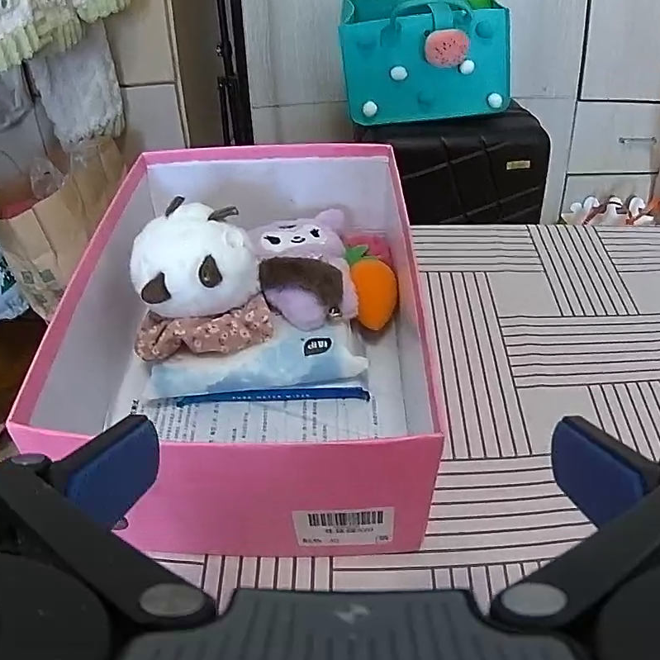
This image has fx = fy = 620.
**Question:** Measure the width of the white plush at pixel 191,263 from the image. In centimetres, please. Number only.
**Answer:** 8.1

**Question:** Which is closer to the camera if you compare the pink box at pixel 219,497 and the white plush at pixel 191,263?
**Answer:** pink box

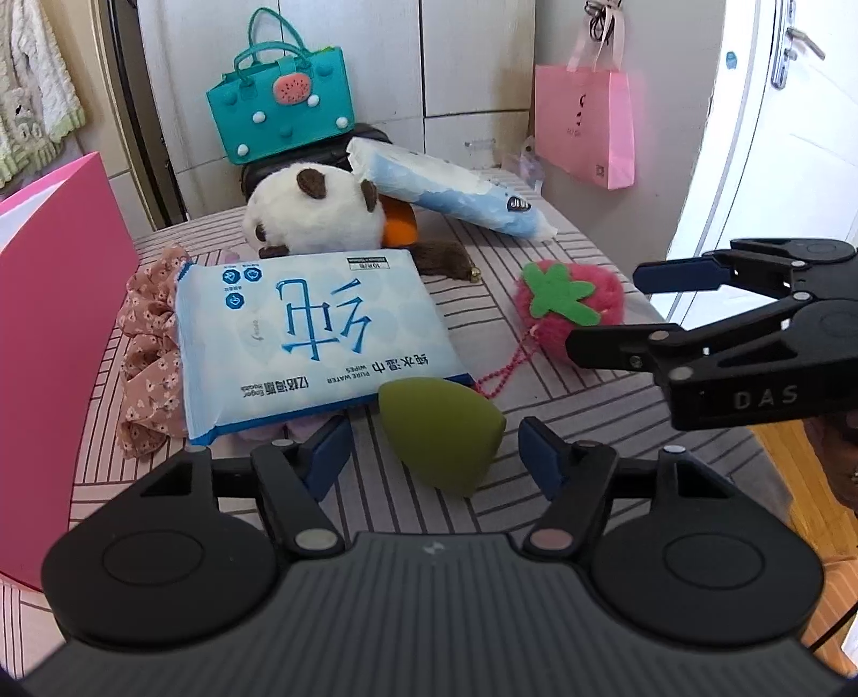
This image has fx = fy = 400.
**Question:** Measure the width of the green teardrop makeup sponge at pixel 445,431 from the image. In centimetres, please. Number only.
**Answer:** 4.7

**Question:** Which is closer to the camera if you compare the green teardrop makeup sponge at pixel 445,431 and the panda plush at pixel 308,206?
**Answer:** green teardrop makeup sponge

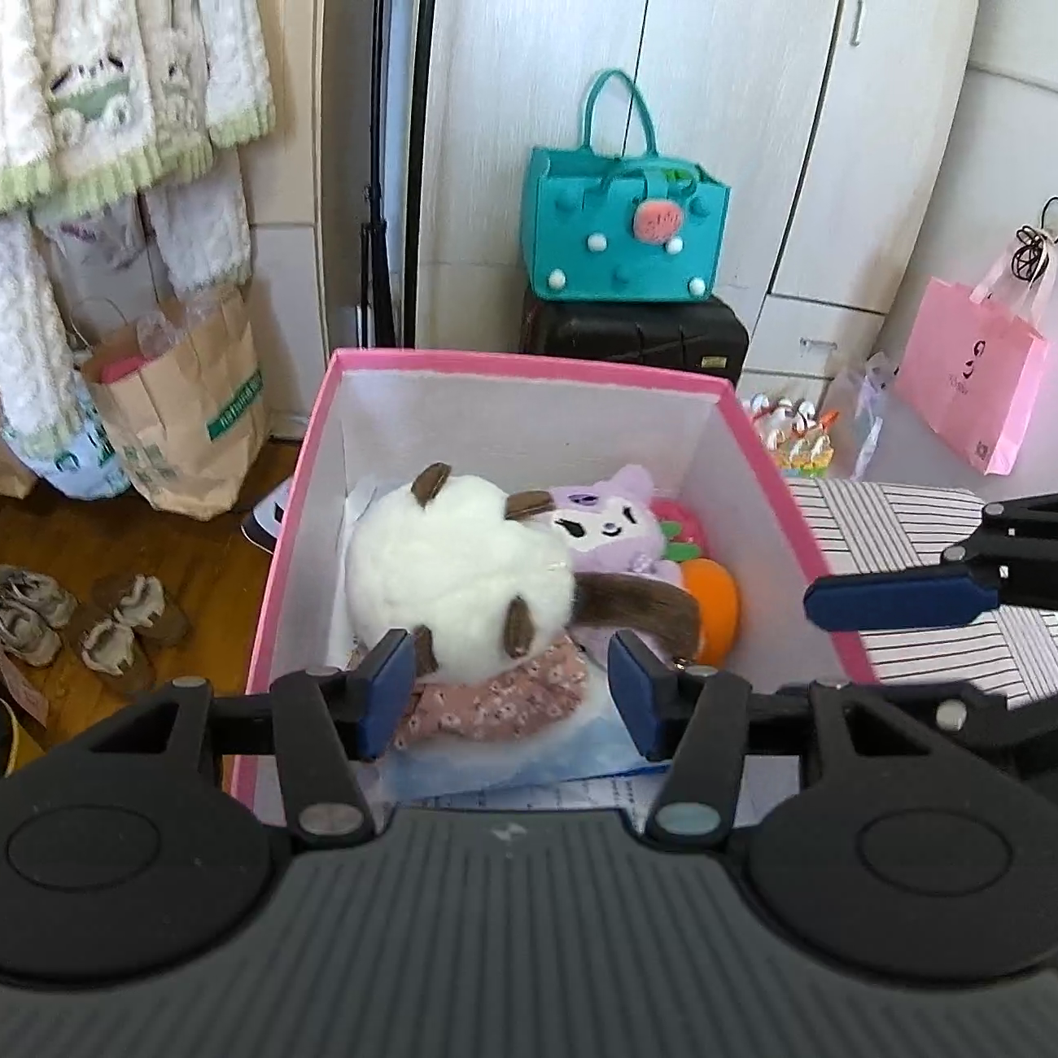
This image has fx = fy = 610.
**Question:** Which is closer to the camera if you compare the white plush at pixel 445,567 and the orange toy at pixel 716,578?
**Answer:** white plush

